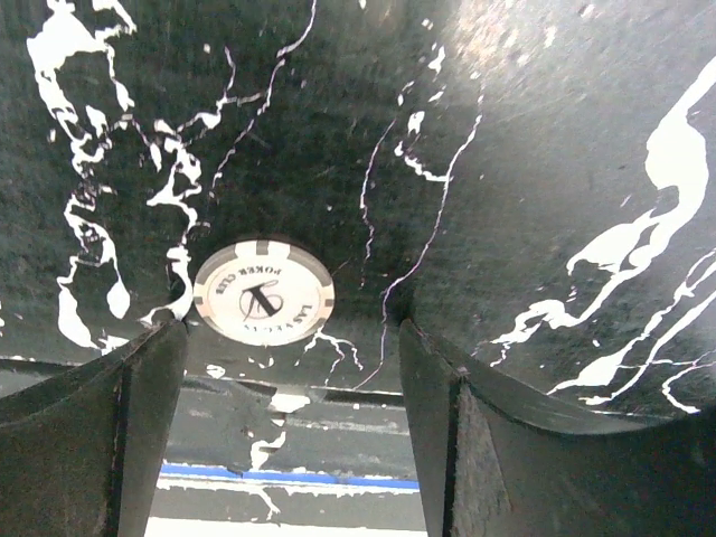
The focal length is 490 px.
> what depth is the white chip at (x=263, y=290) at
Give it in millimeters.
138 millimeters
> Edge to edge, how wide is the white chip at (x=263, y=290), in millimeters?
40 millimeters
